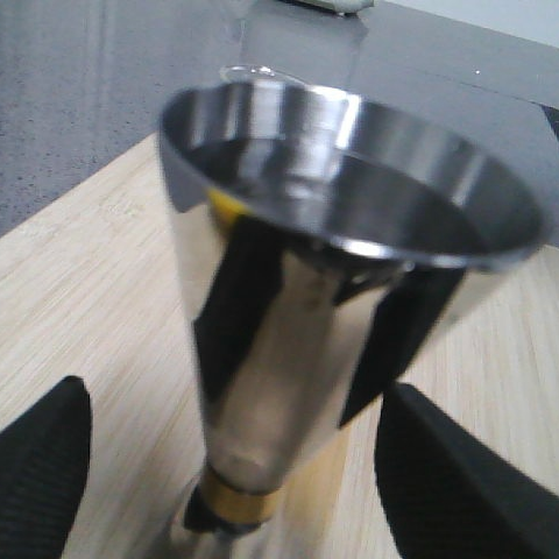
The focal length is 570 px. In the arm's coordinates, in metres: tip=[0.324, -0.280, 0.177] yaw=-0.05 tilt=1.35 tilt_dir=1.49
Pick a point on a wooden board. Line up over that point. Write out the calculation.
Wooden board: at (71, 296)
Where the gripper would land: (237, 419)
Offset right in the picture ≈ -0.055 m
Offset up in the picture ≈ 0.091 m
Picture right, in the arm's axes = (cos(yaw), sin(yaw)) = (cos(-0.05), sin(-0.05)) = (0.999, -0.050)
Picture up, in the arm's axes = (-sin(yaw), cos(yaw)) = (0.050, 0.999)
Move = offset right · picture right + offset up · picture up = -0.055 · (0.999, -0.050) + 0.091 · (0.050, 0.999) = (-0.050, 0.094) m
Goal = tip + move = (0.324, -0.280) + (-0.050, 0.094) = (0.274, -0.186) m
Distance to move = √((-0.050)² + 0.094²) = 0.106 m
Lined up already (within 0.02 m)? 0.106 ≥ 0.02, so no
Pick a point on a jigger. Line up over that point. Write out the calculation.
Jigger: at (340, 226)
Where the gripper would land: (237, 419)
Offset right in the picture ≈ 0.007 m
Offset up in the picture ≈ -0.004 m
Picture right, in the arm's axes = (cos(yaw), sin(yaw)) = (cos(-0.05), sin(-0.05)) = (0.999, -0.050)
Picture up, in the arm's axes = (-sin(yaw), cos(yaw)) = (0.050, 0.999)
Move = offset right · picture right + offset up · picture up = 0.007 · (0.999, -0.050) + (-0.004) · (0.050, 0.999) = (0.007, -0.004) m
Goal = tip + move = (0.324, -0.280) + (0.007, -0.004) = (0.331, -0.284) m
Distance to move = √(0.007² + (-0.004)²) = 0.008 m
Lined up already (within 0.02 m)? 0.008 < 0.02, so yes
